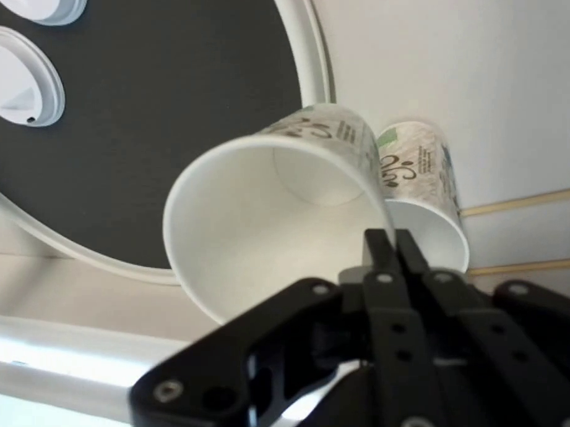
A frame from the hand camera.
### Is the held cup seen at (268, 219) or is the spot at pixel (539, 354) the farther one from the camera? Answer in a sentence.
Of the held cup seen at (268, 219) and the spot at pixel (539, 354), the more distant from the viewpoint is the held cup seen at (268, 219).

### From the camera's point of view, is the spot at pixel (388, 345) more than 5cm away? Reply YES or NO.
YES.

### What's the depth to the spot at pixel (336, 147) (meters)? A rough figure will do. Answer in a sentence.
From the viewpoint of this photo, the spot at pixel (336, 147) is 0.16m away.

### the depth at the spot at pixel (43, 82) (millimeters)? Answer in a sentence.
In camera coordinates, the spot at pixel (43, 82) has a depth of 403mm.

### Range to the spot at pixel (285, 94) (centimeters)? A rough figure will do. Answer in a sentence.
In camera coordinates, the spot at pixel (285, 94) has a depth of 34cm.

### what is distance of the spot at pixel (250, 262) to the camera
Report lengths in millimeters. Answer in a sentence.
The spot at pixel (250, 262) has a depth from the camera of 205mm.

